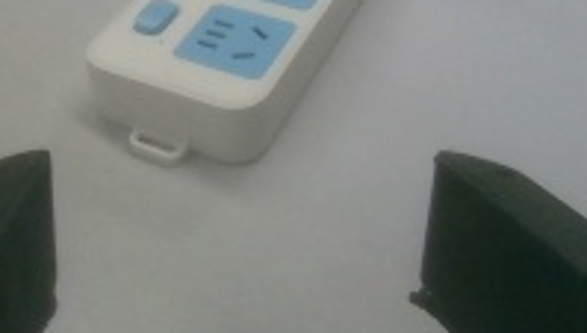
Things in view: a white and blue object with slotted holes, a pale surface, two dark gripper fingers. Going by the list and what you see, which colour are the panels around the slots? Blue
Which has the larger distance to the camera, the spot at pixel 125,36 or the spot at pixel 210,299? The spot at pixel 125,36, by depth.
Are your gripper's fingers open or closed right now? My gripper's fingers are open, with a wide gap between them.
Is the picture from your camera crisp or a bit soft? The picture is a bit soft and grainy, without crisp detail.
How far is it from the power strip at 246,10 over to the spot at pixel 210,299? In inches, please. 4.3 in
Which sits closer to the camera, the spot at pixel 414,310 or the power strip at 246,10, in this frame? Pretty sure it's the spot at pixel 414,310.
